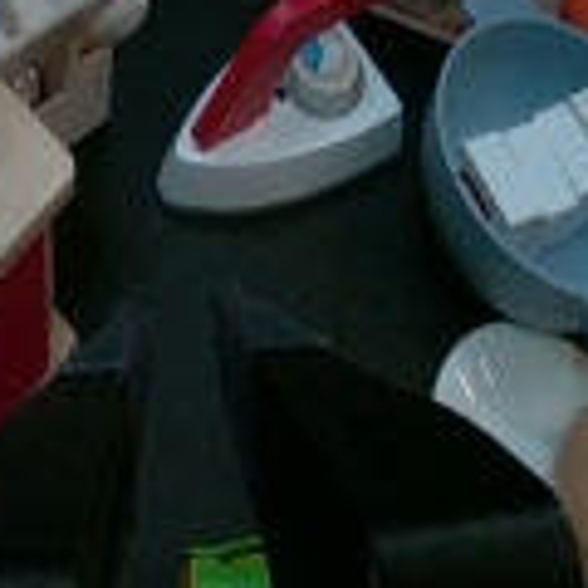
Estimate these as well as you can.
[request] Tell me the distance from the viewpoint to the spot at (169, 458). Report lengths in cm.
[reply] 32.3 centimetres from the camera.
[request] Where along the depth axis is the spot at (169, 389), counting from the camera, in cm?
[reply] Looks like 33.4 centimetres.
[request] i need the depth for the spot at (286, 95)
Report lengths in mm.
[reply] 373 millimetres, roughly.
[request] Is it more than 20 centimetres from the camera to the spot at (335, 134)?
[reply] Yes
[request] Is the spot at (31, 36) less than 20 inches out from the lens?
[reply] Yes
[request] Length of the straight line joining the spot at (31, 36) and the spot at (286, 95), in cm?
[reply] About 14.3 centimetres, straight-line.
